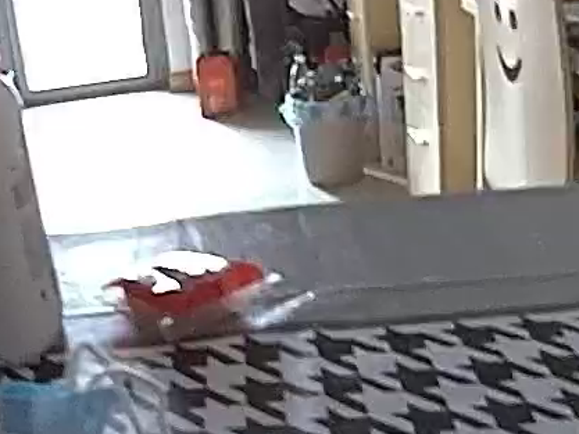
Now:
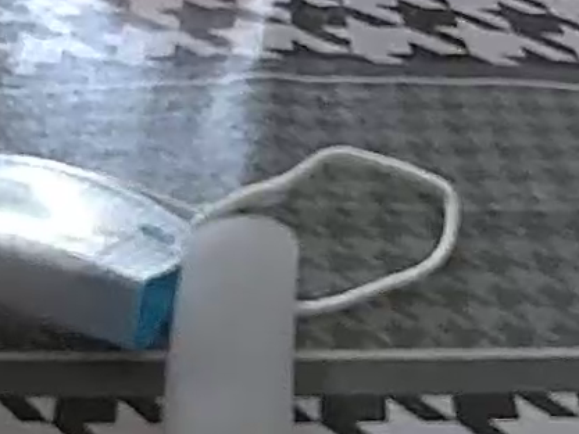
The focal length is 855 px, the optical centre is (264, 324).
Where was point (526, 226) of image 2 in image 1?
out of view
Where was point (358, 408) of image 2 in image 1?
out of view
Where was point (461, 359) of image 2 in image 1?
out of view
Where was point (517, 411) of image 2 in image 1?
out of view
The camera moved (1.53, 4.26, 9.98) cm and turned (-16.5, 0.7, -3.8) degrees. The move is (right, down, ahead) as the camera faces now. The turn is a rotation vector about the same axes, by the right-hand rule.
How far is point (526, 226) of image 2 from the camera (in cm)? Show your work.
Match in image 1: out of view, so can't triangulate
Depth by eye: about 18.8 cm
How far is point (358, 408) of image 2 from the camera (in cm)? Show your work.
Match in image 1: out of view, so can't triangulate
Depth by eye: about 15.4 cm
